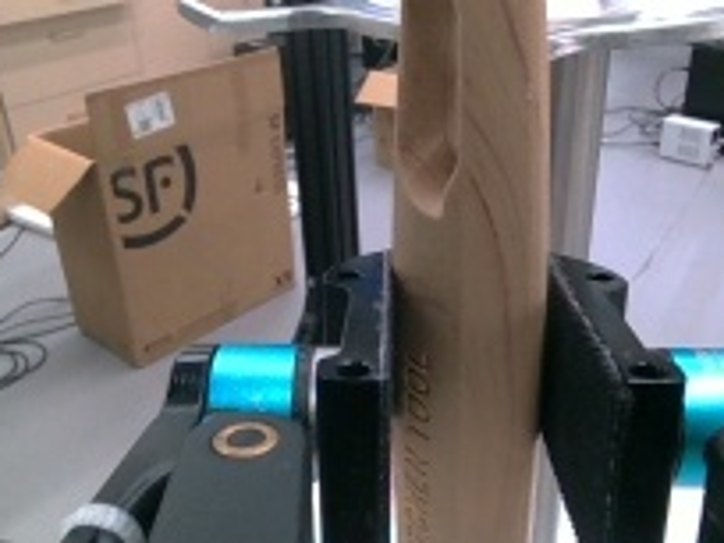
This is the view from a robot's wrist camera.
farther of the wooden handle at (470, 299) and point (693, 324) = point (693, 324)
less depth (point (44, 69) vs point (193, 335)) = point (193, 335)
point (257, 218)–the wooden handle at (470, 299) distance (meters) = 1.9
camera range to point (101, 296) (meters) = 1.9
